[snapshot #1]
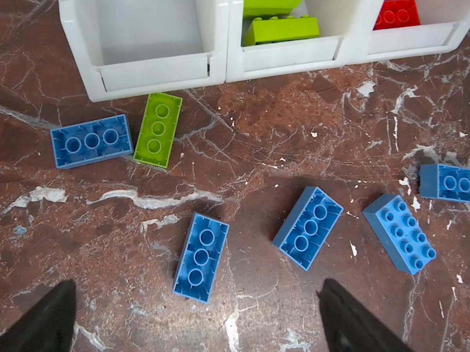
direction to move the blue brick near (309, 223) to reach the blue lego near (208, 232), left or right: left
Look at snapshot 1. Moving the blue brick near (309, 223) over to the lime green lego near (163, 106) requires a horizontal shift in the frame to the left.
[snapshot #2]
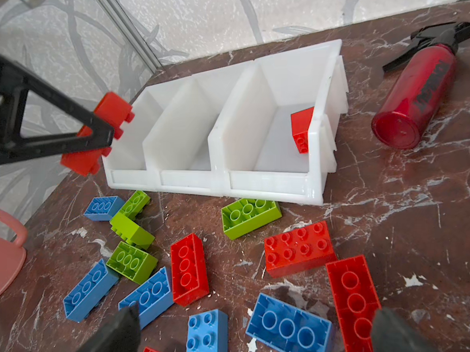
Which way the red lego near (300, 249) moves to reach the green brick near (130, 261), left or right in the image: left.
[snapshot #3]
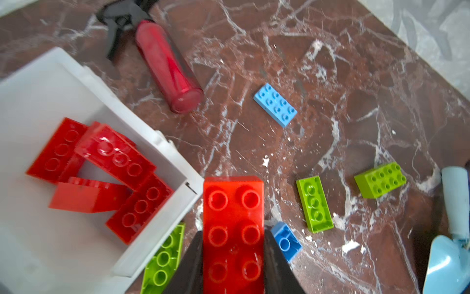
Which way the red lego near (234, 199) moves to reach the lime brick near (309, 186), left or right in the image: right.
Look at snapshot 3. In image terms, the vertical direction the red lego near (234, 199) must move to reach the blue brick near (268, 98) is up.
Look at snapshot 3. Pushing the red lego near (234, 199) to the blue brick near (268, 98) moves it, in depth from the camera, farther
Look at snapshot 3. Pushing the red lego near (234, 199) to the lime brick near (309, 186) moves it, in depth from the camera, farther
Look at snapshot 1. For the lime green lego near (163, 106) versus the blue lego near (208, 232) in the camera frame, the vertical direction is up.
